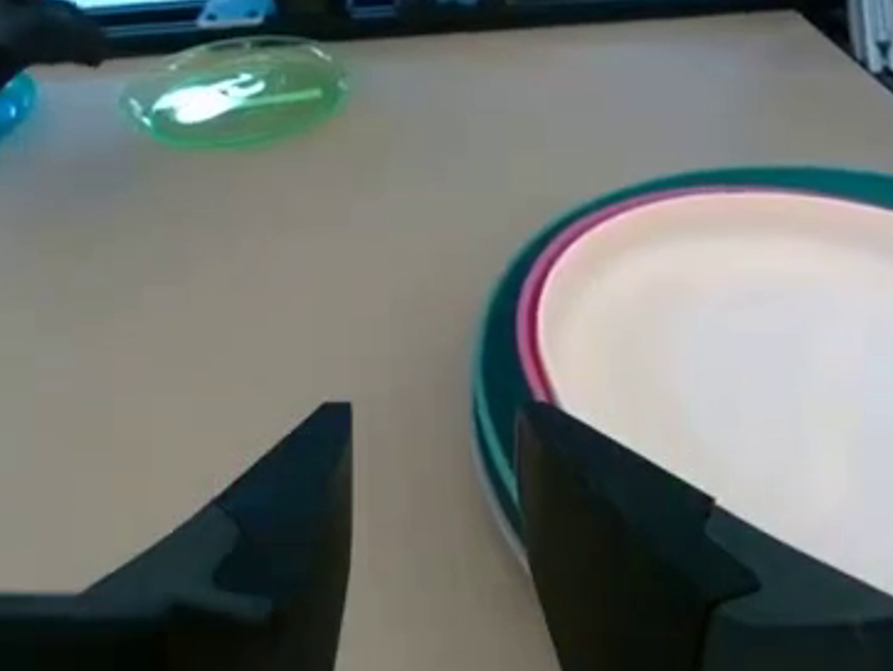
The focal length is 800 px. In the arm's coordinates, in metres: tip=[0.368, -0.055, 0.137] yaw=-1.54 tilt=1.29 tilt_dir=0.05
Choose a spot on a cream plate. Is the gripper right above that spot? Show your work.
Cream plate: at (839, 361)
Spot straight below the gripper: below the image
Error right in the image ≈ 0.148 m
Error up in the image ≈ 0.130 m
Image right, in the arm's axes = (cos(yaw), sin(yaw)) = (cos(-1.54), sin(-1.54)) = (0.031, -1.000)
Image up, in the arm's axes = (-sin(yaw), cos(yaw)) = (1.000, 0.031)
Move = error right × image right + error up × image up = 0.148 × (0.031, -1.000) + 0.130 × (1.000, 0.031) = (0.135, -0.144) m
Goal = tip + move = (0.368, -0.055) + (0.135, -0.144) = (0.503, -0.199) m
Length of the move = √(0.135² + (-0.144)²) = 0.197 m
Lined up (within 0.02 m)? 0.197 ≥ 0.02, so no
